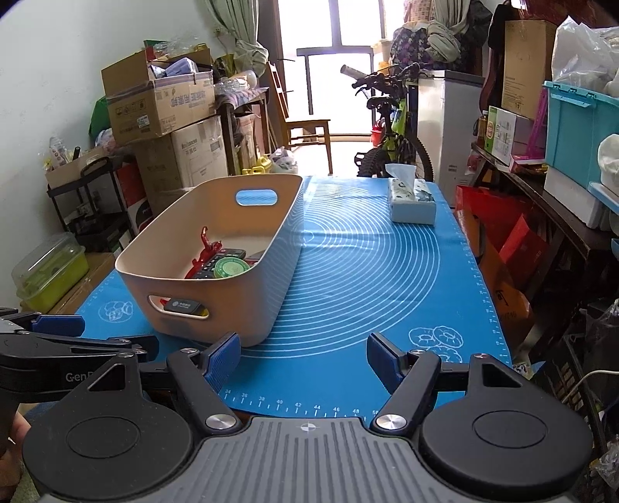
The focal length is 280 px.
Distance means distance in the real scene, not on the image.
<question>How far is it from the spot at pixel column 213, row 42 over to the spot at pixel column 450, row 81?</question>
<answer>Around 1649mm.</answer>
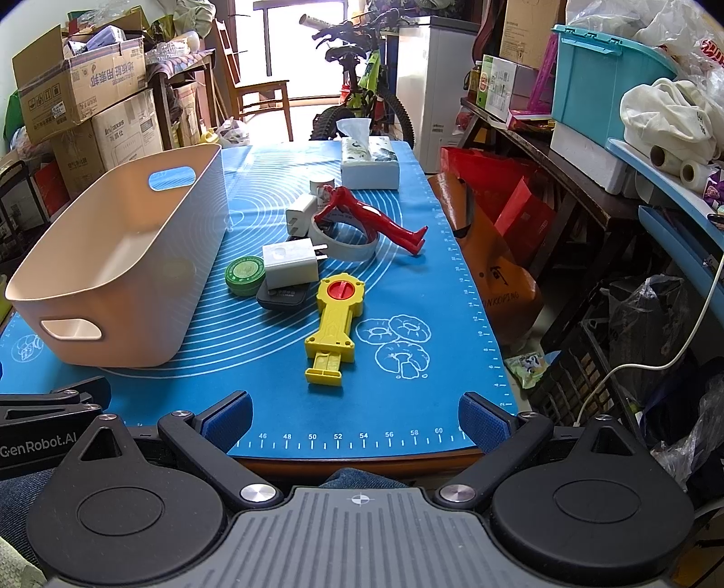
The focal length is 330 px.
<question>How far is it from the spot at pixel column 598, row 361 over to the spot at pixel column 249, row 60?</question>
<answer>Around 3436mm.</answer>
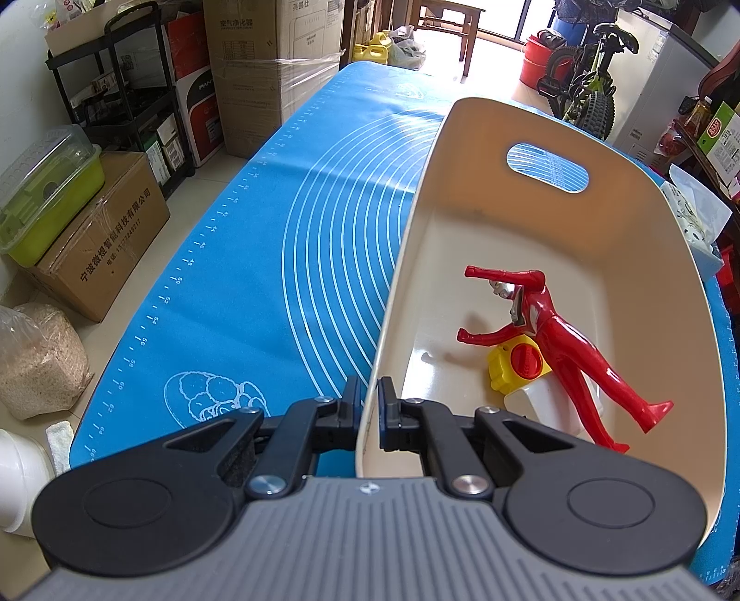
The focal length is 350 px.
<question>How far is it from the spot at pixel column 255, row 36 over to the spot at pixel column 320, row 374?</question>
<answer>Around 881mm.</answer>
